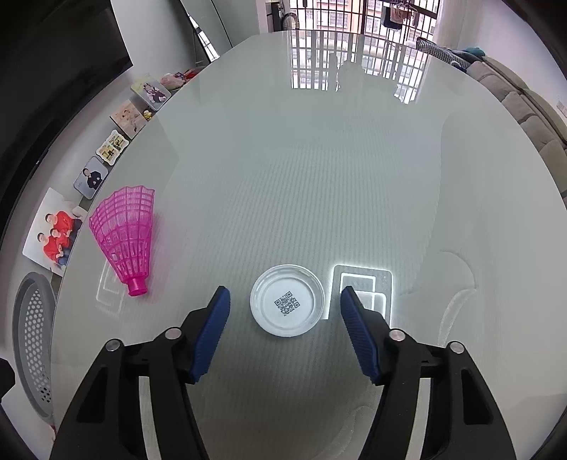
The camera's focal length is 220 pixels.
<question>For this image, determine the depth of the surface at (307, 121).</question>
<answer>The range from the camera to the surface at (307, 121) is 0.187 m.</answer>
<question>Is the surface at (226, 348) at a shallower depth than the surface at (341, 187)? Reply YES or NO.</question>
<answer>YES.</answer>
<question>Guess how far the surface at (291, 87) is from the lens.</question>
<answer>Looking through the camera, the surface at (291, 87) is about 0.224 m away.</answer>
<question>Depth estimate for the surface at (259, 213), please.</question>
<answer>The surface at (259, 213) lies at roughly 0.143 m from the camera.</answer>
